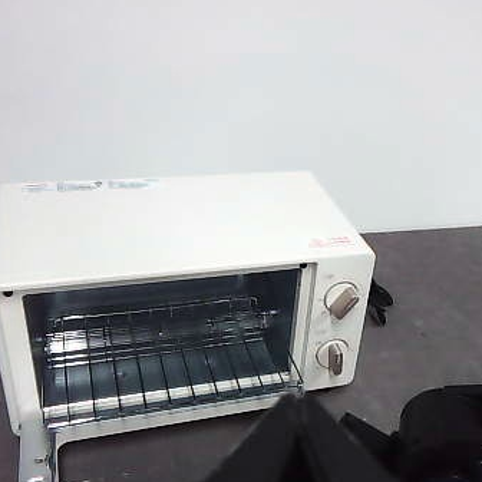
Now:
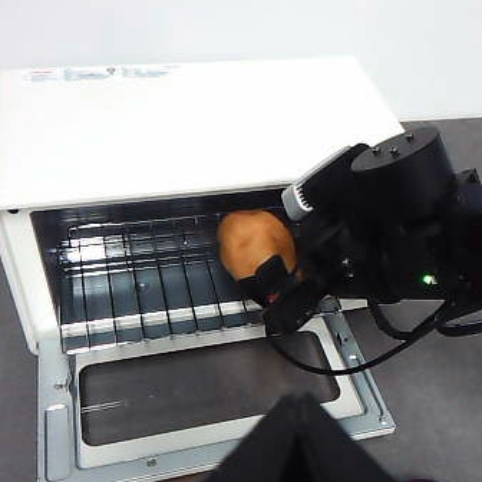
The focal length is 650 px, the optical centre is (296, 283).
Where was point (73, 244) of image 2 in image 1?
[57, 337]
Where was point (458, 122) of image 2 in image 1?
[410, 233]
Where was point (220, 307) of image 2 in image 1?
[193, 389]
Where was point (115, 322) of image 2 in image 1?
[94, 403]
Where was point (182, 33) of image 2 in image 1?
[161, 159]
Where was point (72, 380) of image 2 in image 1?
[52, 455]
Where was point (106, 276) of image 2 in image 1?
[87, 365]
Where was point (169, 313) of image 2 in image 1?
[146, 395]
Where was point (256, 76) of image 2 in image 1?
[224, 186]
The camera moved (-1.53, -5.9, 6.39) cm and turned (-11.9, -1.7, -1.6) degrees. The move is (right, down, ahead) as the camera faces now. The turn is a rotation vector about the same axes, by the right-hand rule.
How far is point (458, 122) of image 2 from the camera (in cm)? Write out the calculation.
Same point in image 1: (410, 233)
Lens distortion: small
Without the rotation = (410, 233) rotated by (11.9, 1.7, 1.6) degrees = (438, 96)
Disparity in y = 96 - 122 = -26 px
Pixels from centre = 96 - 283 = -187 px
Depth = (focal length · move down - pixels from centre · move ahead) / disparity = (650 · (-5.9) - (-187) · 6.39) / (-26) = (-3835 - (-1194.93)) / (-26) = -2640.07 / (-26) = 101.5 cm
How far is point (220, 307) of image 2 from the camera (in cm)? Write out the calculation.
Same point in image 1: (193, 389)
Lens distortion: small
Without the rotation = (193, 389) rotated by (11.9, 1.7, 1.6) degrees = (213, 250)
Disparity in y = 250 - 307 = -57 px
Pixels from centre = 250 - 283 = -33 px
Depth = (focal length · move down - pixels from centre · move ahead) / disparity = (650 · (-5.9) - (-33) · 6.39) / (-57) = (-3835 - (-210.87)) / (-57) = -3624.13 / (-57) = 63.6 cm
